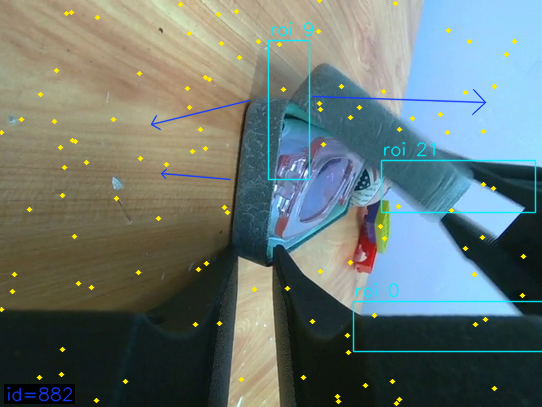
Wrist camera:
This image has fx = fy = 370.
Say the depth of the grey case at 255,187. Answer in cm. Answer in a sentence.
The camera depth at the grey case at 255,187 is 14.2 cm.

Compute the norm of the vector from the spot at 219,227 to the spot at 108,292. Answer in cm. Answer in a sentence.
Measured point to point, the spot at 219,227 and the spot at 108,292 are 5.4 cm apart.

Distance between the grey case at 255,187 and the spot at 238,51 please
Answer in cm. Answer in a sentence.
The Euclidean distance from the grey case at 255,187 to the spot at 238,51 measures 5.0 cm.

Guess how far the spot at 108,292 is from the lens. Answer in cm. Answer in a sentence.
From the lens, the spot at 108,292 is about 9.2 cm away.

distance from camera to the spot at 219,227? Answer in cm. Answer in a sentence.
The z-distance from the camera to the spot at 219,227 is 13.9 cm.

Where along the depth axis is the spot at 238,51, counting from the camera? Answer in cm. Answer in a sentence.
The camera sees the spot at 238,51 at a depth of 12.8 cm.

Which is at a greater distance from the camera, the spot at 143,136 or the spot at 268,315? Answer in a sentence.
Measured from the camera, the farther of the spot at 143,136 and the spot at 268,315 is the spot at 268,315.

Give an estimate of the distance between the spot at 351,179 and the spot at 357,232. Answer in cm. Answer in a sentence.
Measured in 3D, the distance from the spot at 351,179 to the spot at 357,232 is 27.4 cm.

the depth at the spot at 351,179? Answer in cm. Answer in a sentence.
The camera sees the spot at 351,179 at a depth of 21.5 cm.

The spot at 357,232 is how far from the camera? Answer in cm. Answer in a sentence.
Measured from the camera, the spot at 357,232 is 47.6 cm away.

